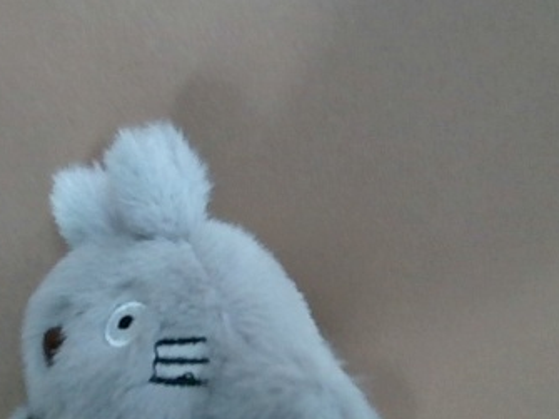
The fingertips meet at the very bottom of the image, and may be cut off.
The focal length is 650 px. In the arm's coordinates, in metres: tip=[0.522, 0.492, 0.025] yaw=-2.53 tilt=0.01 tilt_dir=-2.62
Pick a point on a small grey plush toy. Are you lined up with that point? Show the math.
Small grey plush toy: pixel (182, 381)
Where the gripper would land: (176, 417)
Gap right in the image ≈ 0.003 m
Gap up in the image ≈ 0.026 m
Image right, in the arm's axes = (cos(yaw), sin(yaw)) = (cos(-2.53), sin(-2.53)) = (-0.819, -0.574)
Image up, in the arm's axes = (-sin(yaw), cos(yaw)) = (0.574, -0.819)
Move = gap right × image right + gap up × image up = 0.003 × (-0.819, -0.574) + 0.026 × (0.574, -0.819) = (0.012, -0.023) m
Goal = tip + move = (0.522, 0.492) + (0.012, -0.023) = (0.534, 0.469) m
Length of the move = √(0.012² + (-0.023)²) = 0.026 m
Lined up (within 0.02 m)? 0.026 ≥ 0.02, so no
